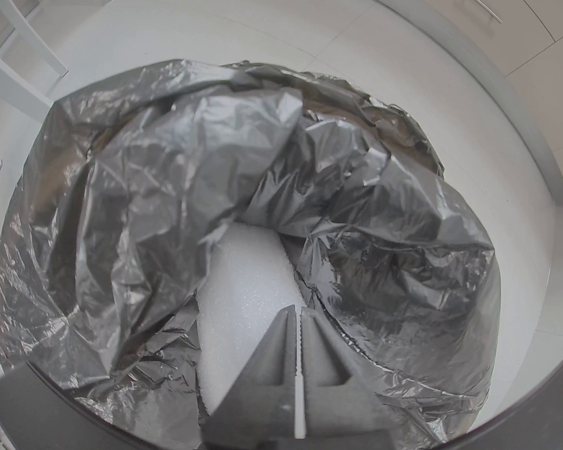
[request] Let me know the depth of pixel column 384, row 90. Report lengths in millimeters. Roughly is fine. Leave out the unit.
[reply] 328
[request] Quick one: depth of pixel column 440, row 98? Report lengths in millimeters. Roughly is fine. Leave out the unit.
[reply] 348
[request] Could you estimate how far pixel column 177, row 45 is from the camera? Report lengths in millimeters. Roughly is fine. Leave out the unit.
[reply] 288
